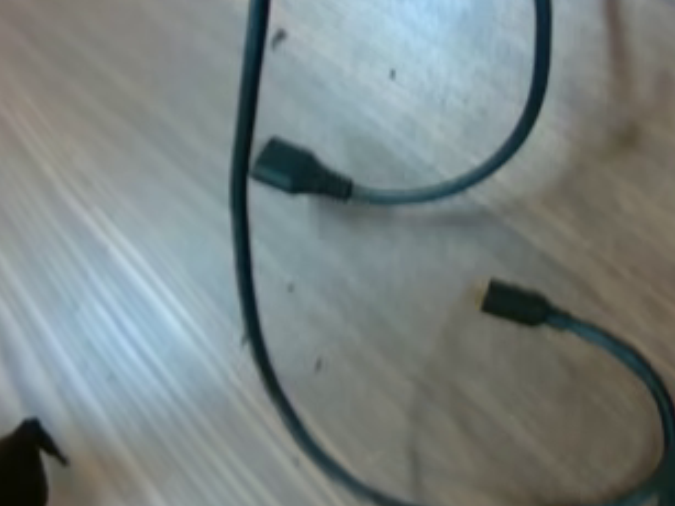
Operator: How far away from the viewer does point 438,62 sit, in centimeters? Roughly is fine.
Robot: approximately 31 centimeters
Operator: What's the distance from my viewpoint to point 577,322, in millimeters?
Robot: approximately 273 millimeters
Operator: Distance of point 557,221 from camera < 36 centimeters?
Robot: yes
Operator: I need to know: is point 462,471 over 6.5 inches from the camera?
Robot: yes
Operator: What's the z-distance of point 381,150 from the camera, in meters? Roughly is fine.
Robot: approximately 0.32 meters
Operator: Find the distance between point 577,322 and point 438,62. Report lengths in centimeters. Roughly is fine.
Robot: approximately 12 centimeters
